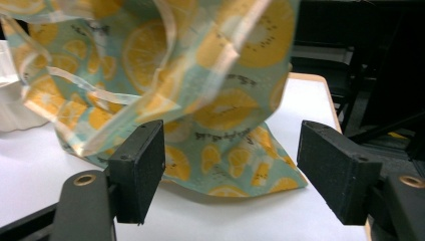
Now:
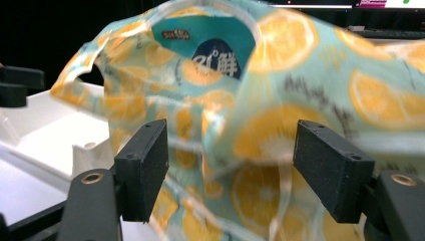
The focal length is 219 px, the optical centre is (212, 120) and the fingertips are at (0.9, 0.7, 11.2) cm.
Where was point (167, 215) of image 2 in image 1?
[76, 117]
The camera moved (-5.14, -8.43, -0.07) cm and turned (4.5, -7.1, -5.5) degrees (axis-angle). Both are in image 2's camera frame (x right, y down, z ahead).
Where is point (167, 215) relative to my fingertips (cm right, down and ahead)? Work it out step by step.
Match in image 1: (76, 117)
Lens distortion: small
Without the rotation = (76, 117) rotated by (-4.5, 7.1, 5.5) degrees = (111, 123)
Disparity in y = 123 - 215 = -92 px
Pixels from centre = 123 - 120 = 3 px
Depth = (focal length * move down - pixels from centre * move ahead) / disparity = (219 * (-8.43) - 3 * (-0.07)) / (-92) = (-1846.17 - (-0.21)) / (-92) = -1845.96 / (-92) = 20.1 cm
Right of the camera = (x - centre x) * depth / focal length = (167 - 212) * 20.1 / 219 = -4.1 cm
Down from the camera = (y - centre y) * depth / focal length = (215 - 120) * 20.1 / 219 = 8.7 cm
Offset = (right, down, depth) - fingertips = (-4.1, 8.7, 20.1) - (0.9, 0.7, 11.2) = (-5.0, 8.0, 8.9) cm
Would closing now pinch that exact spot? no
